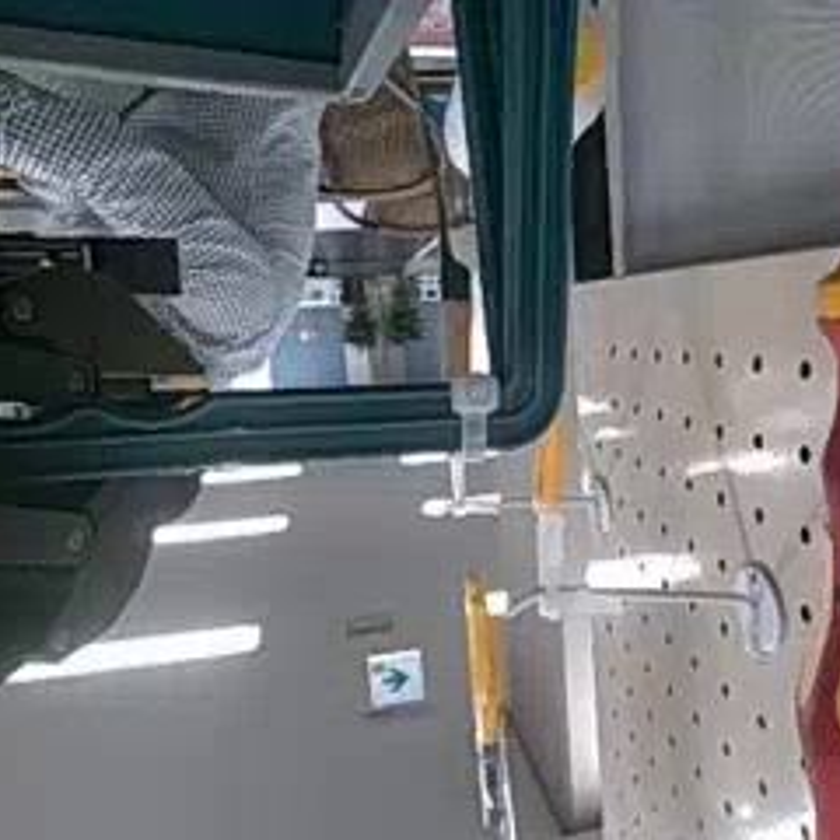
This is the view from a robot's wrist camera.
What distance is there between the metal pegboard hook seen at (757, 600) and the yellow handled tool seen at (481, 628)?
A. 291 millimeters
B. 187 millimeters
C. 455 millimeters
B
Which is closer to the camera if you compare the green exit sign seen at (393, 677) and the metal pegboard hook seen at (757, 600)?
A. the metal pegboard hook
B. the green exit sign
A
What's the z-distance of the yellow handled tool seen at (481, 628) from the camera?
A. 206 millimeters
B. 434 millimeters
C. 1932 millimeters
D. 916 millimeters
B
